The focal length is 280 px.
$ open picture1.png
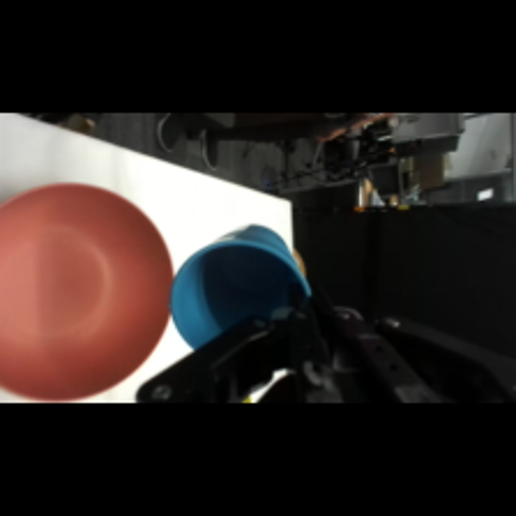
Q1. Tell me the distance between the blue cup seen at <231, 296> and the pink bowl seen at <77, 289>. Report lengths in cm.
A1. Approx. 16.5 centimetres

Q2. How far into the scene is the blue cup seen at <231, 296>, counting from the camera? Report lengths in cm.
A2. Approx. 20.7 centimetres

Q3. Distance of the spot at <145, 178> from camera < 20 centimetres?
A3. No

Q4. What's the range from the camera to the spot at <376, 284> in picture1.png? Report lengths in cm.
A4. Approx. 84.4 centimetres

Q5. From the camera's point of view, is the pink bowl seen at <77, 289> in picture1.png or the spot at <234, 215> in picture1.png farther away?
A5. The spot at <234, 215> in picture1.png

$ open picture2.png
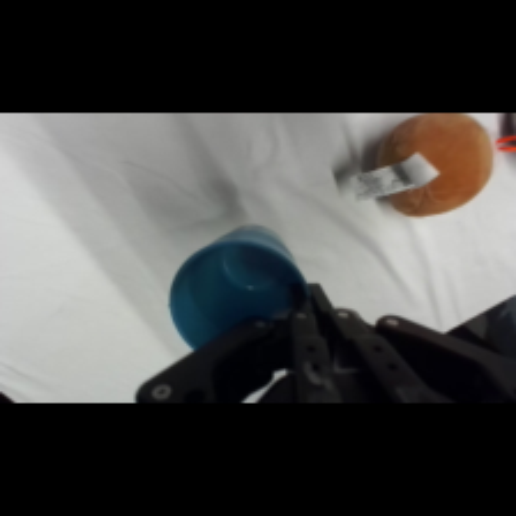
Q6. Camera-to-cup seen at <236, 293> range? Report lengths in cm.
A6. Approx. 20.5 centimetres

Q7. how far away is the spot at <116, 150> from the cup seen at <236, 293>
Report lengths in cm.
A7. Approx. 18.9 centimetres

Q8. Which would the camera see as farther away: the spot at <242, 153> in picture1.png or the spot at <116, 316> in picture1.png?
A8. The spot at <242, 153> in picture1.png

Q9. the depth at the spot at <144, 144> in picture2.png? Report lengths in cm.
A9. Approx. 27.0 centimetres

